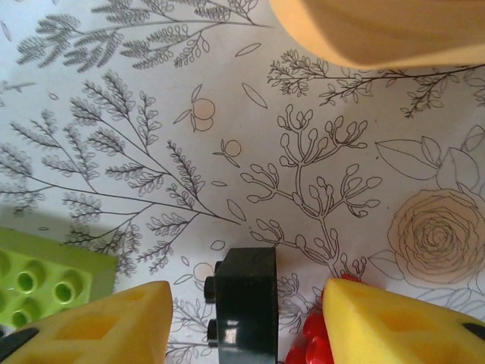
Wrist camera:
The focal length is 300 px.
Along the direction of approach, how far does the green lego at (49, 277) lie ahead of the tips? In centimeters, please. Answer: Approx. 2.0 cm
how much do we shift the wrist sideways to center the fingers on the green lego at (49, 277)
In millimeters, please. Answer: Left by 78 mm
